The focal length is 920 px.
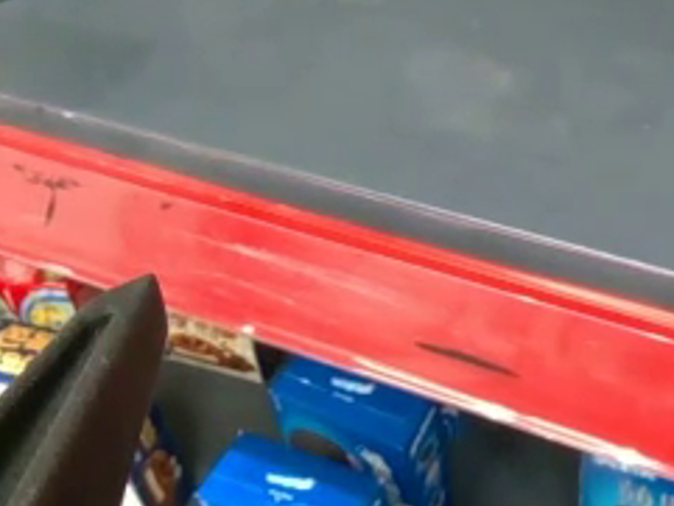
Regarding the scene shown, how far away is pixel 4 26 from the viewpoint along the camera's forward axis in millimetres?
330

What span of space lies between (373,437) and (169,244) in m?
0.30

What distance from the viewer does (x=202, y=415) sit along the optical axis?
0.71 m

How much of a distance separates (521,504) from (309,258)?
1.413 ft

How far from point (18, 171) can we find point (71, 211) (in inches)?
0.80

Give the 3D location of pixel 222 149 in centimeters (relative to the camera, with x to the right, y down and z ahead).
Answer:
(-3.1, -2.8, 26.4)

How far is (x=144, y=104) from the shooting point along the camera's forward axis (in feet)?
0.94

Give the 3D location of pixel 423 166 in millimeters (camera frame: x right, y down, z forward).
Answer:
(24, -23, 248)

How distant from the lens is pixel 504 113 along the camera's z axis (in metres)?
0.26

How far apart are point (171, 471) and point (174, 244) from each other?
403mm

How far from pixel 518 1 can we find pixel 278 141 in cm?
9.7

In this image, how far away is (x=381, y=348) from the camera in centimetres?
24.7

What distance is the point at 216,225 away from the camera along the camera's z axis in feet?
0.85

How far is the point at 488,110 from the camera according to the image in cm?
26.1

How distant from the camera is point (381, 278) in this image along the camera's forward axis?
0.781 ft

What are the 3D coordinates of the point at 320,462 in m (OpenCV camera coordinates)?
(-0.009, 0.121, 0.526)

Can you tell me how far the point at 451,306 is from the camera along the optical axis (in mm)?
230

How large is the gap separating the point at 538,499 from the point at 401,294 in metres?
0.43
